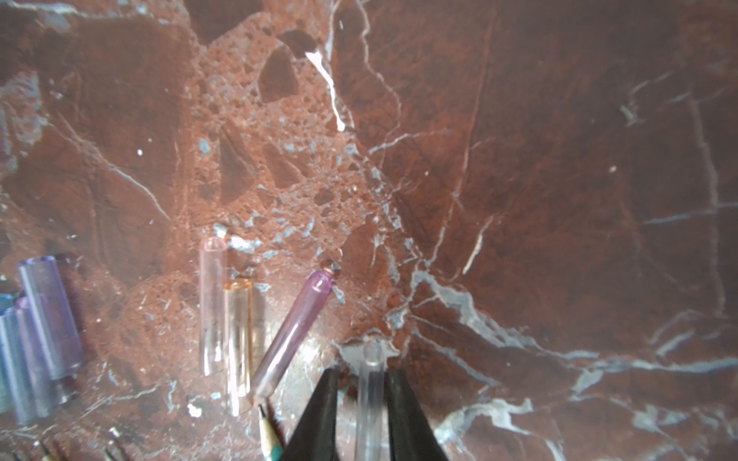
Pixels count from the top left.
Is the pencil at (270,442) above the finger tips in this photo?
No.
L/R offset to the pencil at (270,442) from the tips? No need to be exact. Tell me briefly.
4 centimeters left.
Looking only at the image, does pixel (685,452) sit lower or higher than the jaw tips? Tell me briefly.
Pixel (685,452) is lower in the image.
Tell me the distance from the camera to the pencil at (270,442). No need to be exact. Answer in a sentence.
Its depth is about 10 centimeters.
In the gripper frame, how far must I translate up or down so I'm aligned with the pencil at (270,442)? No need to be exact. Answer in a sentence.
The pencil at (270,442) is 3 centimeters down.
